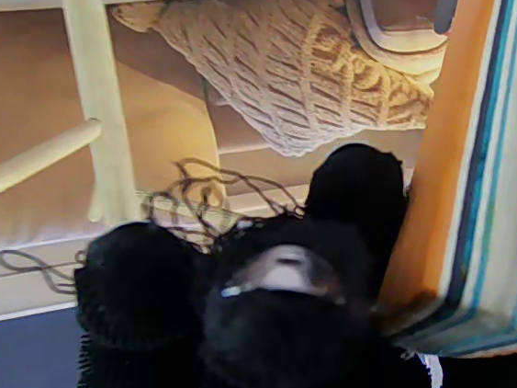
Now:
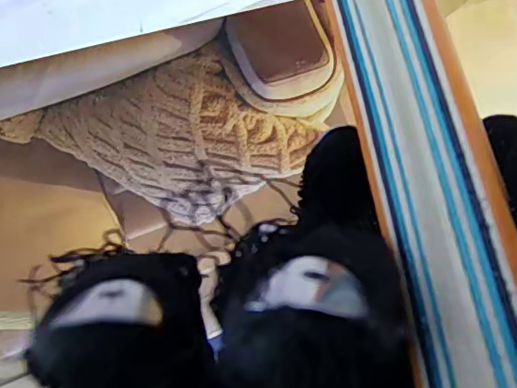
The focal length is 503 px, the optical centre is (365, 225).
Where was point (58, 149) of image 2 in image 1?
[171, 46]
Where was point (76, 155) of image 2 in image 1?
[187, 57]
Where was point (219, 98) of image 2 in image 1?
[334, 34]
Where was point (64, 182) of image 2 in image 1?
[171, 81]
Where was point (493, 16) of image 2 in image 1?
out of view
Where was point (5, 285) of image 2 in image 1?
hidden
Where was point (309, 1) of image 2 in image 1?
out of view
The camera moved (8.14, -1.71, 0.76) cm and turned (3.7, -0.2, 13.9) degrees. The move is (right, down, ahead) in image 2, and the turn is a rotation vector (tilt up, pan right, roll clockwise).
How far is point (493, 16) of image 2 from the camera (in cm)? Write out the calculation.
Match in image 1: out of view, so can't triangulate
Estimated depth ≈ 64.6 cm
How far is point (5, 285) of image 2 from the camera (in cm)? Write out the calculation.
Match in image 1: hidden, so can't triangulate
Estimated depth ≈ 45.2 cm
